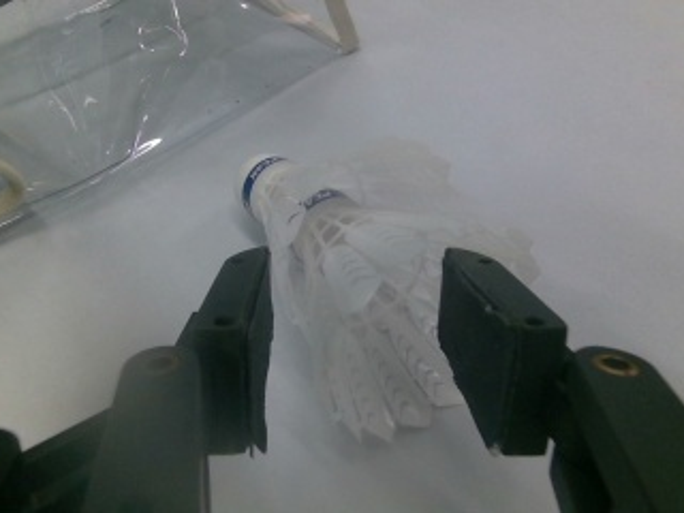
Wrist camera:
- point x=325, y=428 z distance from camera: 0.13 m
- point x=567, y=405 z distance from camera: 0.07 m
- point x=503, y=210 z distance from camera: 0.17 m
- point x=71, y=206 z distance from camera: 0.20 m
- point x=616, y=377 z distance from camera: 0.07 m
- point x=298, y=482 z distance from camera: 0.12 m
